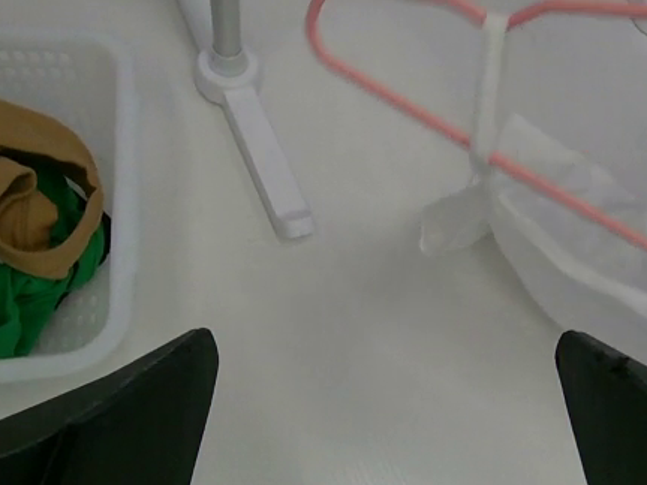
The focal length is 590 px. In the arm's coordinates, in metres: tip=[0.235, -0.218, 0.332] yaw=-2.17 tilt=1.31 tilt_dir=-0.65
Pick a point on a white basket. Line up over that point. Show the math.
White basket: at (69, 75)
Where the gripper would land: (315, 479)
Offset right in the picture ≈ -0.214 m
Offset up in the picture ≈ 0.279 m
Picture right, in the arm's axes = (cos(yaw), sin(yaw)) = (cos(-2.17), sin(-2.17)) = (-0.564, -0.826)
Picture up, in the arm's axes = (-sin(yaw), cos(yaw)) = (0.826, -0.564)
Move = offset right · picture right + offset up · picture up = -0.214 · (-0.564, -0.826) + 0.279 · (0.826, -0.564) = (0.351, 0.019) m
Goal = tip + move = (0.235, -0.218) + (0.351, 0.019) = (0.586, -0.199) m
Length of the move = √(0.351² + 0.019²) = 0.352 m
Lined up before moving (within 0.02 m)? 0.352 ≥ 0.02, so no
